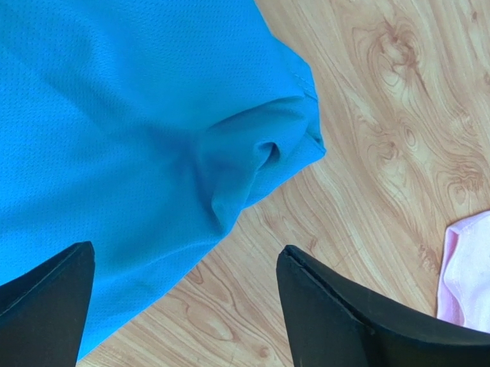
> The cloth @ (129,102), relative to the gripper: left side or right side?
Left.
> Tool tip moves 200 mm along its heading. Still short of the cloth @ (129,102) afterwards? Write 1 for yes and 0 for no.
0
